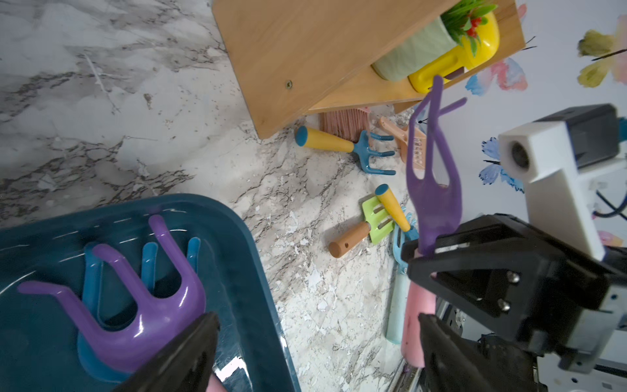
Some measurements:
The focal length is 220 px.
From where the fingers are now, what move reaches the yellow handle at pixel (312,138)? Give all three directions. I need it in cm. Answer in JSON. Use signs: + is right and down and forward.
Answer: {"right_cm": -0.5, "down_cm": -2.4, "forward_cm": 23.3}
